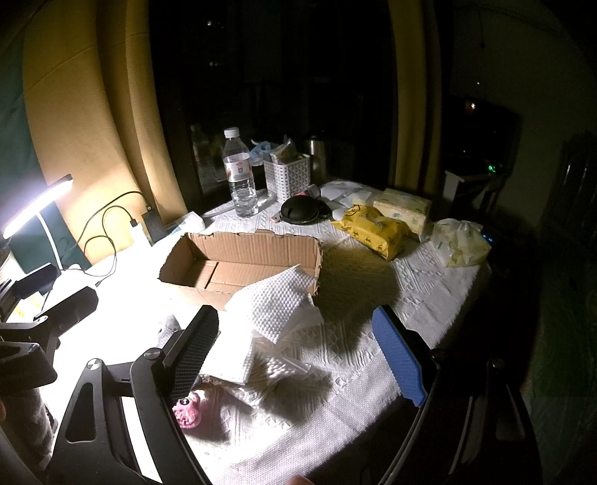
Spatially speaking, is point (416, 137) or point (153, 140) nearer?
point (153, 140)

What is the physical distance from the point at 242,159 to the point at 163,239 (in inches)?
10.26

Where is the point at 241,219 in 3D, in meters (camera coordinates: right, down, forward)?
(-0.136, -0.059, 0.561)

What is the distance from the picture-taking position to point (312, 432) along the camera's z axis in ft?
0.66

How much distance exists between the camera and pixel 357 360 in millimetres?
277

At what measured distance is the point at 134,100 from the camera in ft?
0.94

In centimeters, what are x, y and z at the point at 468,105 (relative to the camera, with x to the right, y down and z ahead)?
(126.8, -101.6, 109.3)

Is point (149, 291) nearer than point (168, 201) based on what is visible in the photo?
Yes

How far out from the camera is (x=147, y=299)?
364 millimetres

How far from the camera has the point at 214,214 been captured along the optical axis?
0.59 meters

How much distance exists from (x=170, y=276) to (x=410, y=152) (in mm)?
854

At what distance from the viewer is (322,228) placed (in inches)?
20.24

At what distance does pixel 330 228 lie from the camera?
1.680ft

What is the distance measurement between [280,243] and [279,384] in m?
0.23

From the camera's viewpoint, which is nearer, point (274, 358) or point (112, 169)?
point (274, 358)

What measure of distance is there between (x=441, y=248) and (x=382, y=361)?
0.27m

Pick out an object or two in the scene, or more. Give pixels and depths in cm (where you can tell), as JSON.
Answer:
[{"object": "round black case", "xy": [300, 211], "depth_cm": 50.8}, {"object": "white woven basket", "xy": [287, 177], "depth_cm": 56.0}, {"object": "clear water bottle", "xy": [241, 175]}, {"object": "crumpled pale bag", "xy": [461, 243], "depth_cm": 37.8}, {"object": "yellow wipes pack", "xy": [377, 228], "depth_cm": 42.2}, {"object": "tissue box", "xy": [403, 209], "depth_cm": 43.6}]

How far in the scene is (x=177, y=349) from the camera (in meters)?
0.08
